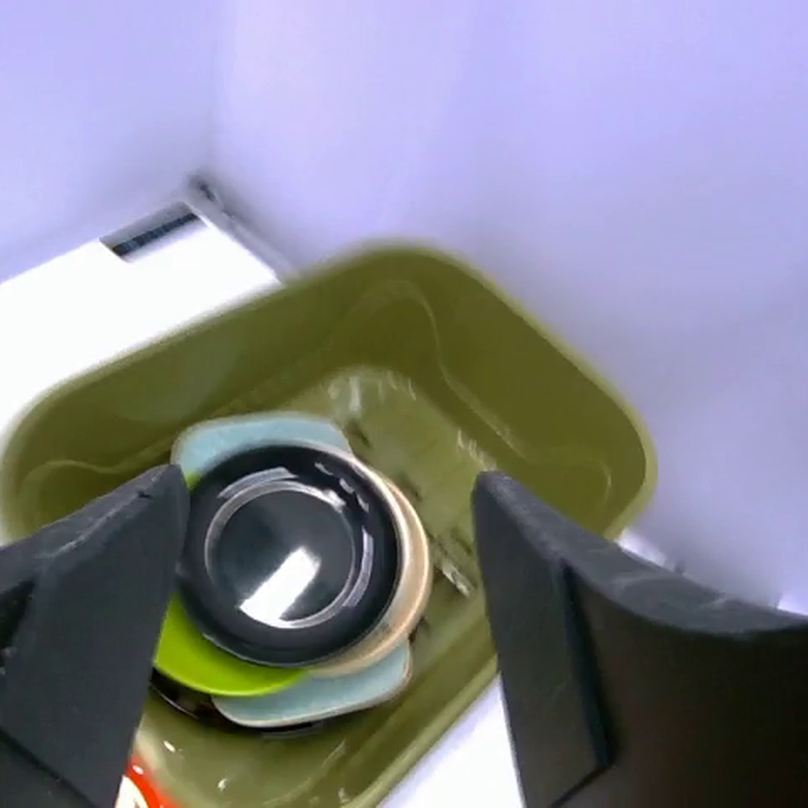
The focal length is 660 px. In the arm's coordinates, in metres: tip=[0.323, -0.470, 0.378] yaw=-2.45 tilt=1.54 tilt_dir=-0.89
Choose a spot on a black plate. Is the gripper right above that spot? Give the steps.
Black plate: pixel (288, 563)
Spot straight below the gripper: (208, 756)
Error right in the picture: about 0.031 m
Error up in the picture: about 0.097 m
Picture right, in the arm's axes = (cos(yaw), sin(yaw)) = (cos(-2.45), sin(-2.45)) = (-0.770, -0.638)
Picture up, in the arm's axes = (-sin(yaw), cos(yaw)) = (0.638, -0.770)
Move = error right * picture right + error up * picture up = 0.031 * (-0.770, -0.638) + 0.097 * (0.638, -0.770) = (0.038, -0.094) m
New position = tip + move = (0.323, -0.470) + (0.038, -0.094) = (0.361, -0.564) m
Length of the move = sqrt(0.038^2 + (-0.094)^2) = 0.101 m
Lined up (within 0.02 m)? 0.101 >= 0.02, so no
